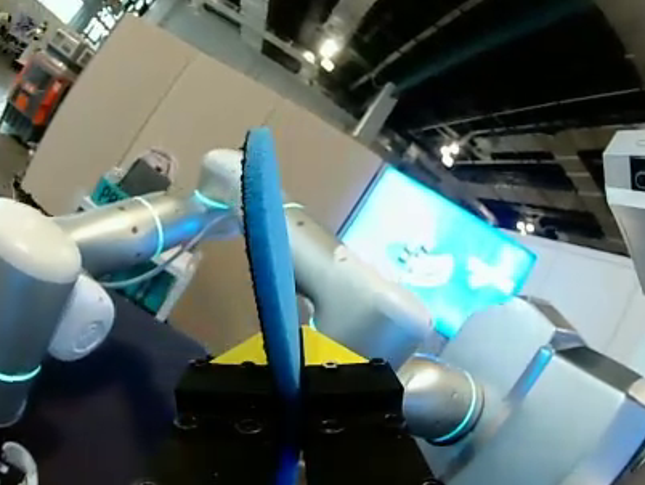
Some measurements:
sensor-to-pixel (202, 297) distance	218 cm.
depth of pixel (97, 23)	498 cm.
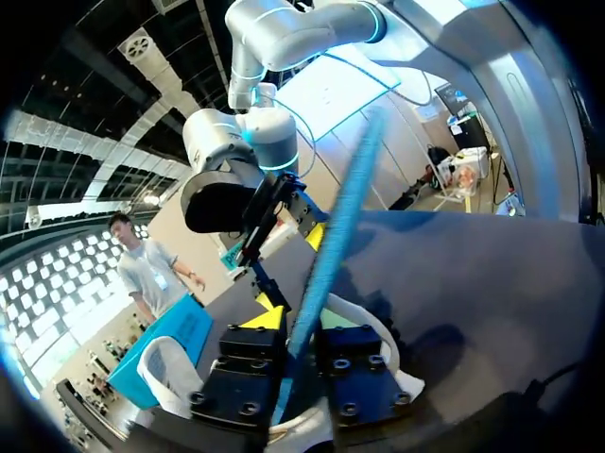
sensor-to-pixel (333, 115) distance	157 cm.
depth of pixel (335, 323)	9 cm.
